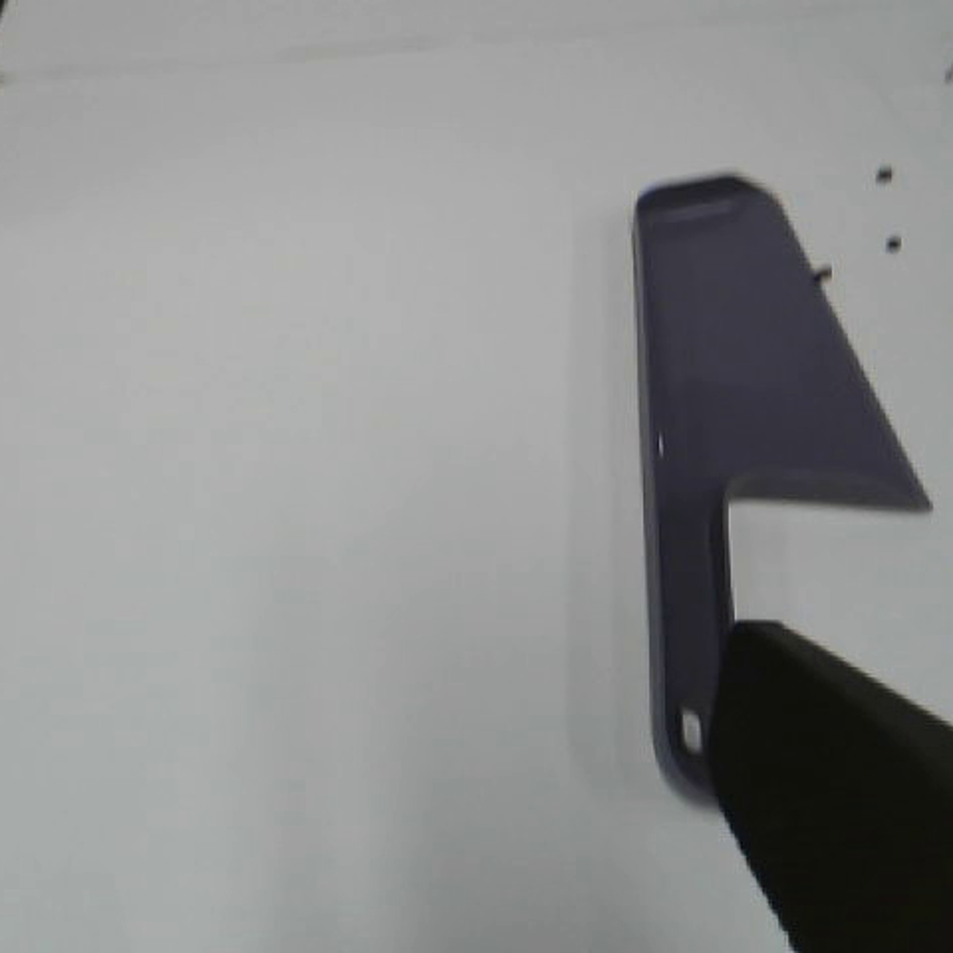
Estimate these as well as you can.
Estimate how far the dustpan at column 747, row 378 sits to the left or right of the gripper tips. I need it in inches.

7.8 in to the right

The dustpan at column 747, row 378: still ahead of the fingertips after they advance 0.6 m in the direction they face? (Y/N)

N

